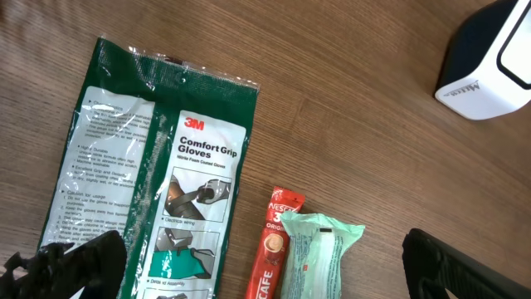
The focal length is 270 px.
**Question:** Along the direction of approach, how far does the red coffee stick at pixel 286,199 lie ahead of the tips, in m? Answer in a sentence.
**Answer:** The forward distance from the fingertips along the gripper's axis to the red coffee stick at pixel 286,199 is 0.135 meters.

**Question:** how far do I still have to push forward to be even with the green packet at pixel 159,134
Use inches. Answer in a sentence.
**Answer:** Projected onto the approach axis, the distance from the fingertips to the green packet at pixel 159,134 comes to 4.9 inches.

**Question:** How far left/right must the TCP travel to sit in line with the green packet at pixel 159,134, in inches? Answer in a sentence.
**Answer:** The off-center distance of the green packet at pixel 159,134 from the gripper centerline is 3.3 inches left.

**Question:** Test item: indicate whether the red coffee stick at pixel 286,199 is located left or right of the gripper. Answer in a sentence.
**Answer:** The red coffee stick at pixel 286,199 lies to the gripper's right.

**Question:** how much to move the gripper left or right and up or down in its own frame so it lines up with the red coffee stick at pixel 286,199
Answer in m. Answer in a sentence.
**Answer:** The sideways and vertical offset from the gripper's axis to the red coffee stick at pixel 286,199 is 0.019 meters right and 0.080 meters down.

